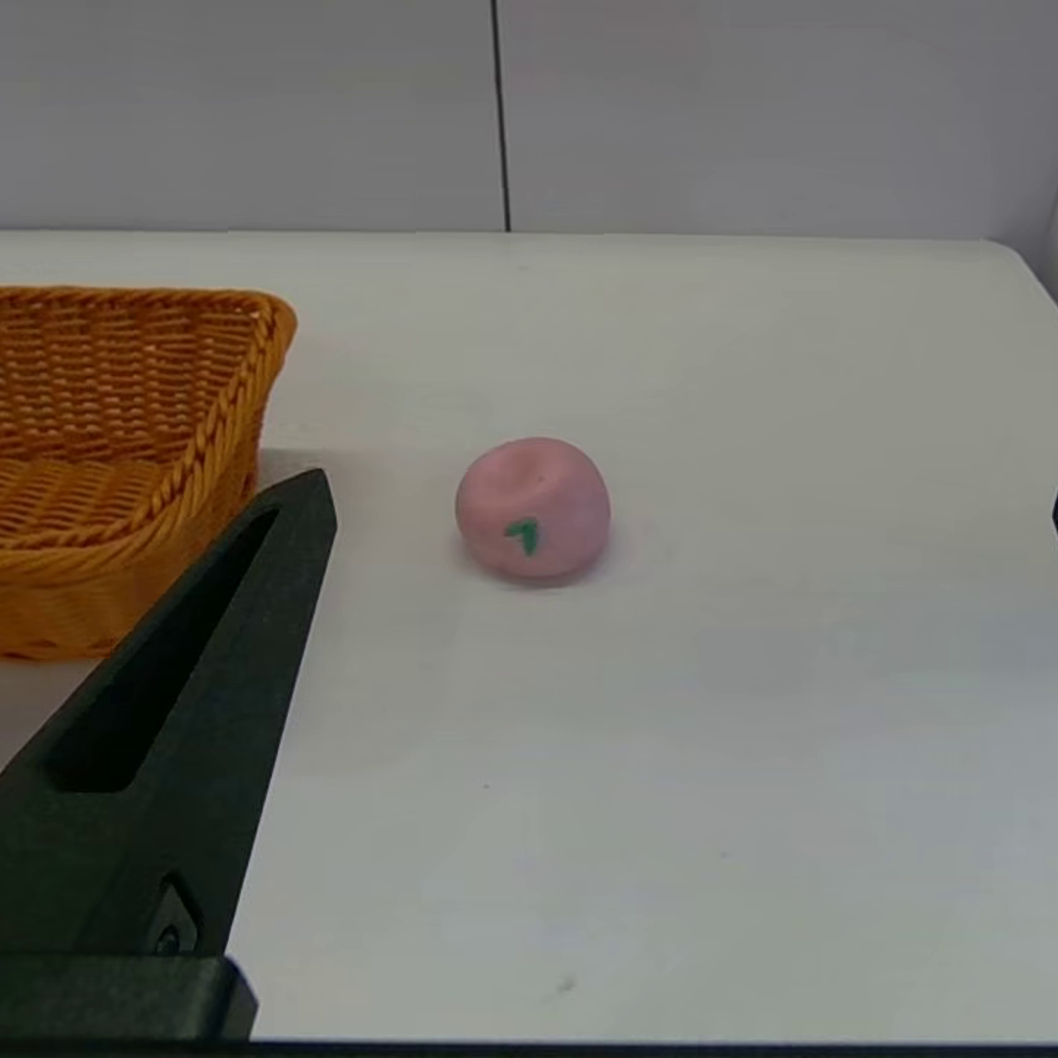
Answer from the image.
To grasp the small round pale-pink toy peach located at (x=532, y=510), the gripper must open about 2 inches.
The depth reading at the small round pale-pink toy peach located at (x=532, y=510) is 14 inches.
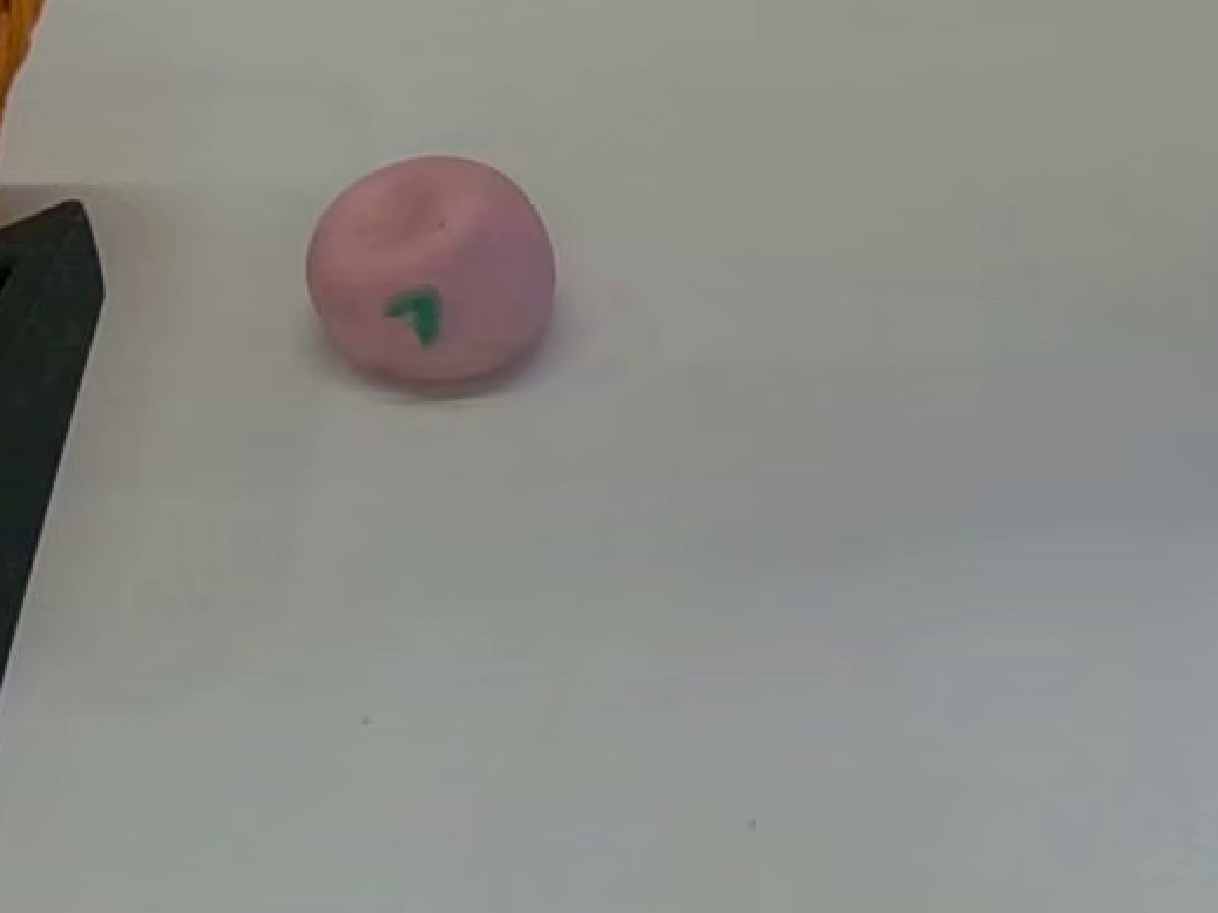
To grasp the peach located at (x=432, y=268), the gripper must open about 2 inches.
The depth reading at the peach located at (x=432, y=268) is 14 inches.
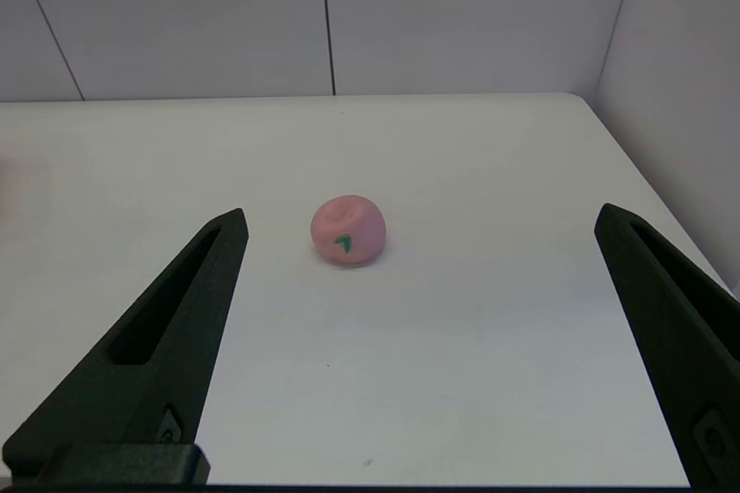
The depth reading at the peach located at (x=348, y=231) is 14 inches.
